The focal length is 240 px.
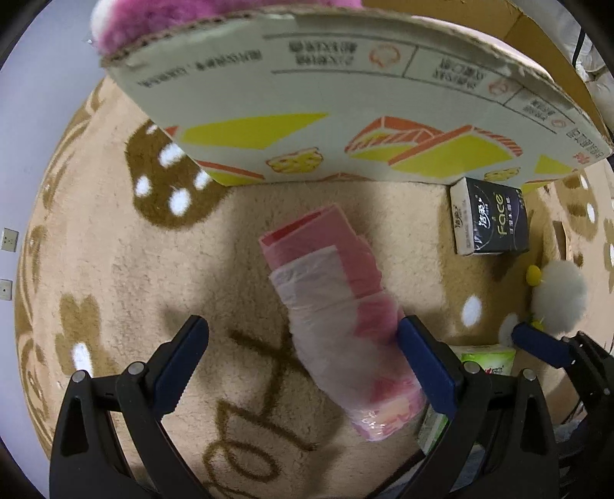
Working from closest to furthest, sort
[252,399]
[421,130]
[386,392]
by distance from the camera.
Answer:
[421,130] → [386,392] → [252,399]

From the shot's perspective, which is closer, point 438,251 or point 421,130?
point 421,130

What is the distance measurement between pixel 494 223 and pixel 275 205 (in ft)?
0.444

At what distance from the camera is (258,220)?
135 millimetres

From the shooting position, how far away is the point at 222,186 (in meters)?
0.139

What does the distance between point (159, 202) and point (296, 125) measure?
0.367 ft

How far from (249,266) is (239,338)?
4.2 centimetres

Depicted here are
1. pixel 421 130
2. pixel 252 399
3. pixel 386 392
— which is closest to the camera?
pixel 421 130

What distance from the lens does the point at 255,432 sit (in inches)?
4.54

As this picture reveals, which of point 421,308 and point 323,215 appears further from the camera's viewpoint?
point 421,308

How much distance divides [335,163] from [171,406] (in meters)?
0.128

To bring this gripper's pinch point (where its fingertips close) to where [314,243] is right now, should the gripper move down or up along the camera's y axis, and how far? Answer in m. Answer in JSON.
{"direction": "up", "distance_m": 0.038}

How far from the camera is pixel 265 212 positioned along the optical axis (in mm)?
135

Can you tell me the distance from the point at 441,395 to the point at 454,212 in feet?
0.366

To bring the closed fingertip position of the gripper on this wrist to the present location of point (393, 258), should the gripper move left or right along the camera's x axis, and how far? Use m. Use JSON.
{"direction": "right", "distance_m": 0.052}

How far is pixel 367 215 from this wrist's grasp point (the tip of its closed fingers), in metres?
0.067

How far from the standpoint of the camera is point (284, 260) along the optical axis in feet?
0.341

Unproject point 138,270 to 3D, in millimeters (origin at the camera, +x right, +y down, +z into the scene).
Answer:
(-110, 13, 130)

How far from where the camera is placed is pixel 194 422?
11.5cm

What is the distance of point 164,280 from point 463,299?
0.193 m

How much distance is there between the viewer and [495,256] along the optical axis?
5.08 inches

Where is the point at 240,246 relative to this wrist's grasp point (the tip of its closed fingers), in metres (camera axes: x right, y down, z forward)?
(-0.036, -0.037, 0.002)

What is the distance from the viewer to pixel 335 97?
60 mm

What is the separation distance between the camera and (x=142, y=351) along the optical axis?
0.402ft

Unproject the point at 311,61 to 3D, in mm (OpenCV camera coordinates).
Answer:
(2, -47, 45)

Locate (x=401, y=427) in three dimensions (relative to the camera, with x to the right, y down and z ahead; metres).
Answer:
(0.065, 0.117, 0.114)

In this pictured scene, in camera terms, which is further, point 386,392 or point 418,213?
point 418,213
